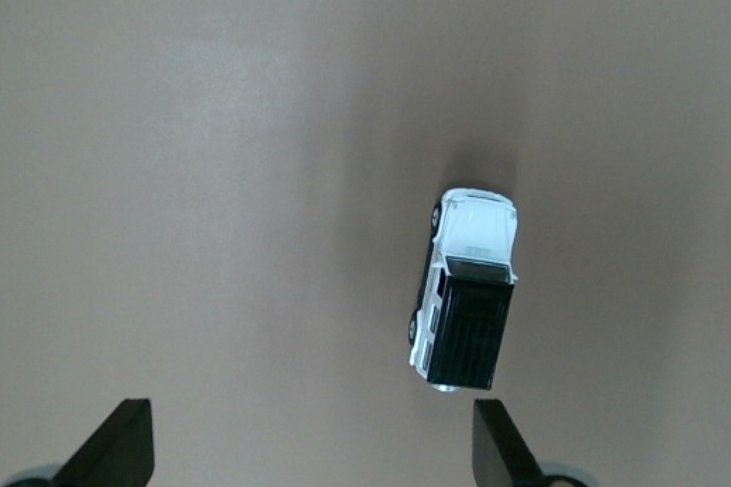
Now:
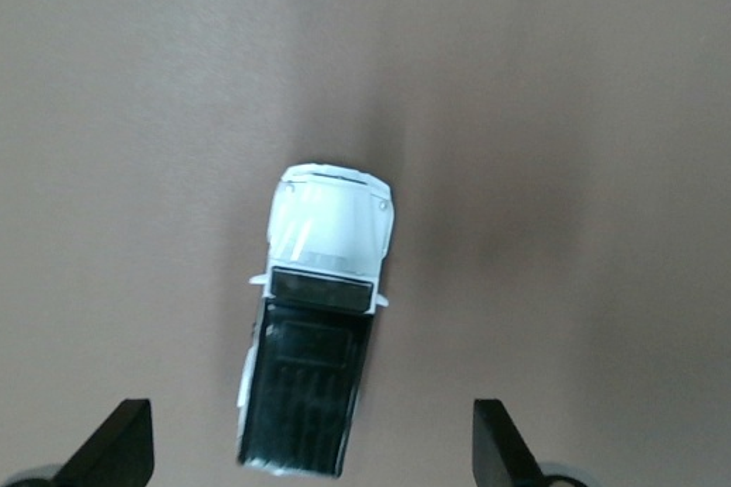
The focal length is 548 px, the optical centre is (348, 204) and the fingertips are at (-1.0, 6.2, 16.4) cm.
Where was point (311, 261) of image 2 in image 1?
[469, 252]
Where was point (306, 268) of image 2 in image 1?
[466, 256]
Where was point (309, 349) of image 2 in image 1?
[475, 307]
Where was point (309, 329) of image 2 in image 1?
[474, 294]
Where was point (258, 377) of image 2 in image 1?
[442, 325]
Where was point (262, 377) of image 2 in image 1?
[445, 325]
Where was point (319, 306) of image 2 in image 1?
[479, 280]
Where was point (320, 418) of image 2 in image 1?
[481, 351]
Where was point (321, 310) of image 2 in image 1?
[481, 282]
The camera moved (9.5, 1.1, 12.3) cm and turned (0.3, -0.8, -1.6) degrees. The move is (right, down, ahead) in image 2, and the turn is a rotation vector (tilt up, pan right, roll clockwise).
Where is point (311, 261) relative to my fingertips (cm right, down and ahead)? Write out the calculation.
Match in image 1: (469, 252)
Lens distortion: small
Corrected for the turn = (469, 252) rotated by (-0.3, 0.8, 1.6) degrees = (476, 259)
Parallax in x = 476 - 311 = 165 px
Pixels from centre = 476 - 348 = 128 px
Depth = (focal length * move right - pixels from centre * move ahead) / parallax = (548 * 9.5 - 128 * 12.3) / 165 = (5206 - 1574.4) / 165 = 3631.6 / 165 = 22.0 cm
Right of the camera = (x - centre x) * depth / focal length = (311 - 348) * 22.0 / 548 = -1.5 cm
Down from the camera = (y - centre y) * depth / focal length = (261 - 204) * 22.0 / 548 = 2.3 cm
Offset = (right, down, depth) - fingertips = (-1.5, 2.3, 22.0) - (-1.0, 6.2, 16.4) = (-0.5, -3.9, 5.6) cm
Between the fingers? no
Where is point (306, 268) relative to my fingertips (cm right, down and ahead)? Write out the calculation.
Match in image 1: (466, 256)
Lens distortion: small
Corrected for the turn = (466, 256) rotated by (-0.3, 0.8, 1.6) degrees = (473, 262)
Parallax in x = 473 - 306 = 167 px
Pixels from centre = 473 - 348 = 125 px
Depth = (focal length * move right - pixels from centre * move ahead) / parallax = (548 * 9.5 - 125 * 12.3) / 167 = (5206 - 1537.5) / 167 = 3668.5 / 167 = 22.0 cm
Right of the camera = (x - centre x) * depth / focal length = (306 - 348) * 22.0 / 548 = -1.7 cm
Down from the camera = (y - centre y) * depth / focal length = (268 - 204) * 22.0 / 548 = 2.6 cm
Offset = (right, down, depth) - fingertips = (-1.7, 2.6, 22.0) - (-1.0, 6.2, 16.4) = (-0.7, -3.6, 5.6) cm
Between the fingers? no
